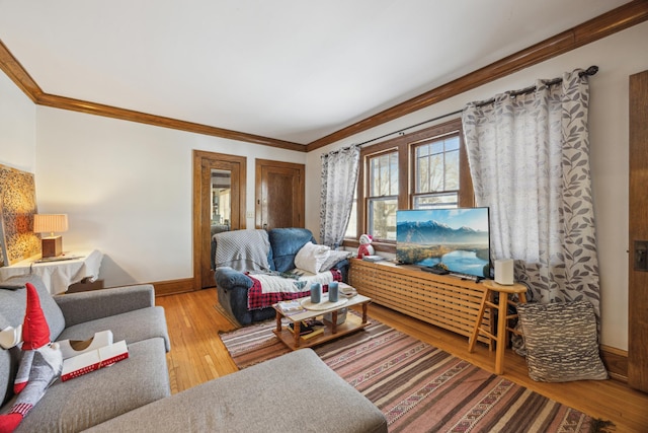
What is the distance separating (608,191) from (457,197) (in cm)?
111

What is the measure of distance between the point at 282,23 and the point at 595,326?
311cm

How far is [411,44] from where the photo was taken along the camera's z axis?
203 centimetres

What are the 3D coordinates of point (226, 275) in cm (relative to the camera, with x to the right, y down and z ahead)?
(-101, 61, 262)

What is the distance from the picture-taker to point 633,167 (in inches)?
65.5

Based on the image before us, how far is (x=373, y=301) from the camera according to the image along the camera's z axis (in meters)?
3.24

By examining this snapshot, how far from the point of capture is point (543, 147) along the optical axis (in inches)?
80.5

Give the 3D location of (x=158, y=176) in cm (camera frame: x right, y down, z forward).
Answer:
(-237, -56, 362)

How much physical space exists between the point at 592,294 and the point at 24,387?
3254 mm

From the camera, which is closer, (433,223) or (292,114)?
(433,223)

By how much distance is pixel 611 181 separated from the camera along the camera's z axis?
5.95ft

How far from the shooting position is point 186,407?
3.14ft

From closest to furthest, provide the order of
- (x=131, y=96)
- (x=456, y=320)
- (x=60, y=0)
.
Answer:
(x=60, y=0)
(x=456, y=320)
(x=131, y=96)

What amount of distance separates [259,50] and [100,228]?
302 centimetres

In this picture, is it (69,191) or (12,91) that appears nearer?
(12,91)

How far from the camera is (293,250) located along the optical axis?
364 cm

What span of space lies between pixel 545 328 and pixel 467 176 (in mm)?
1456

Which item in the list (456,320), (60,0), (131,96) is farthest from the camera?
(131,96)

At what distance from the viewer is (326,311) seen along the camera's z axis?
7.24 feet

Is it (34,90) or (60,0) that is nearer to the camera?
(60,0)

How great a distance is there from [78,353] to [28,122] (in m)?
3.00

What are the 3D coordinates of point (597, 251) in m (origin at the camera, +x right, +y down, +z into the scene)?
(2.02, 0.26, 1.87)

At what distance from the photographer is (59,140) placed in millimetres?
3035
